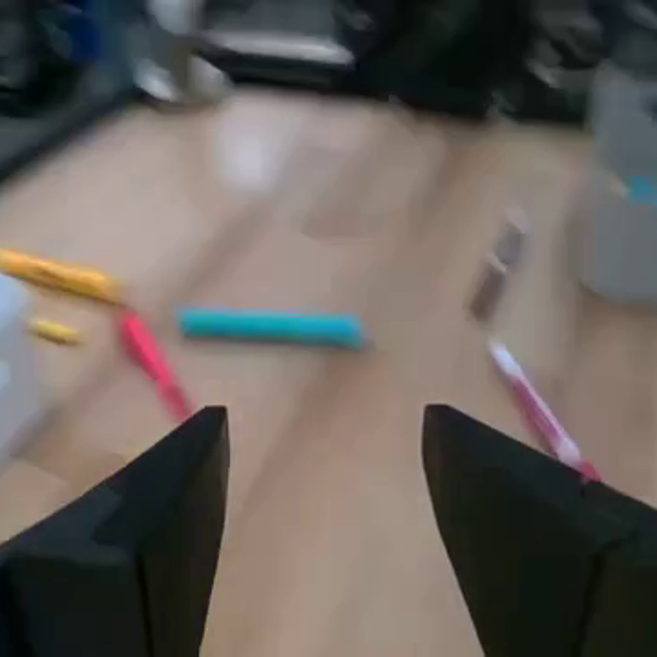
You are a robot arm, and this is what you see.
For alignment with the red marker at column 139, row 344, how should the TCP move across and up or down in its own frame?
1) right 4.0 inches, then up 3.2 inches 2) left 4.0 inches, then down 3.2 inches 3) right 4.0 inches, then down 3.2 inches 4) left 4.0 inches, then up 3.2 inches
2
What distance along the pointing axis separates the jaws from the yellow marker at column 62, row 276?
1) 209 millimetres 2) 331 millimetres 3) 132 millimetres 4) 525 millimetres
2
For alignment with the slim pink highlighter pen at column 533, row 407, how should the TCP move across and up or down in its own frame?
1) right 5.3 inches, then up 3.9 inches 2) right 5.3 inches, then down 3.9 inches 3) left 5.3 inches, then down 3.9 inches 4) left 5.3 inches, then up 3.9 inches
2
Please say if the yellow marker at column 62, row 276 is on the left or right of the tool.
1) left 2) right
1
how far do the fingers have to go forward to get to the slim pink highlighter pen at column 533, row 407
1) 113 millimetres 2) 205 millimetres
2
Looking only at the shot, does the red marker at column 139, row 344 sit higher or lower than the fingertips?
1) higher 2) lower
1
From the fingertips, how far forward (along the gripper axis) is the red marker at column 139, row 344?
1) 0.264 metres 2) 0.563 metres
1
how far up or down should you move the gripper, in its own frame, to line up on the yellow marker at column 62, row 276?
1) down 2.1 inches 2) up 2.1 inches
1
